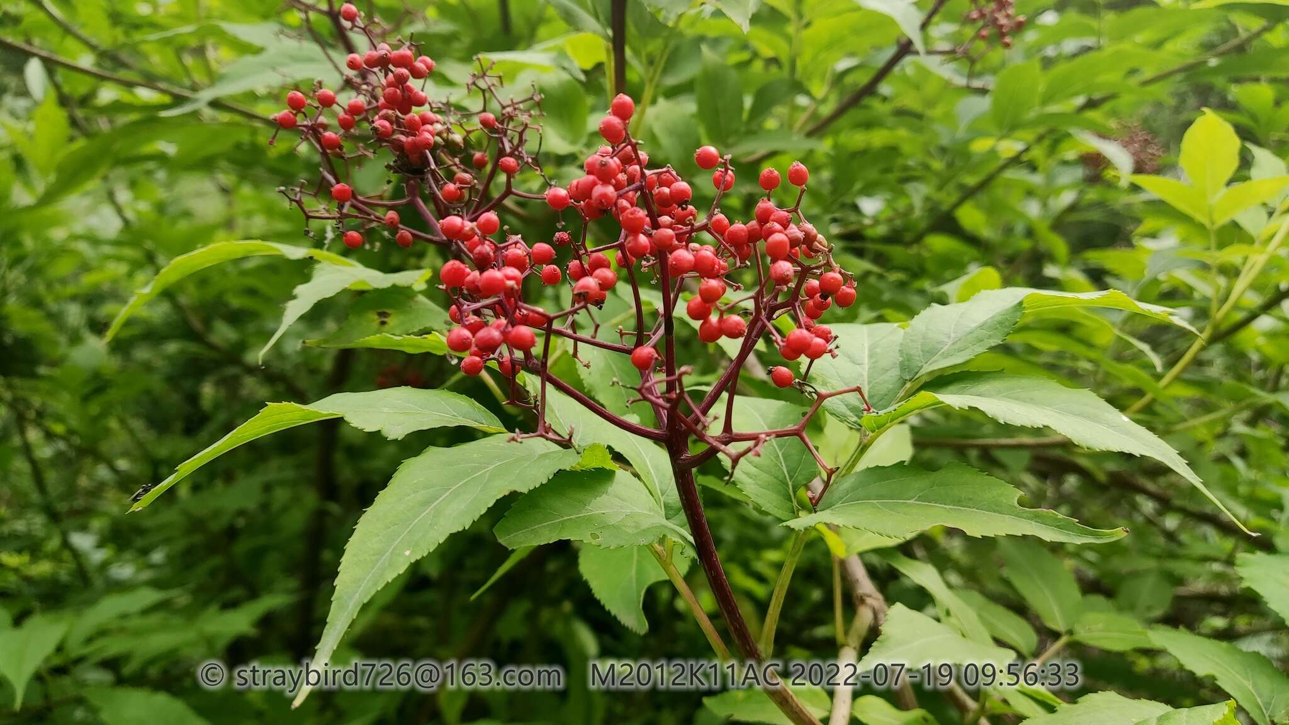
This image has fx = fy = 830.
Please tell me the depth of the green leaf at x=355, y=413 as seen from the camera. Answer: 16.0 centimetres
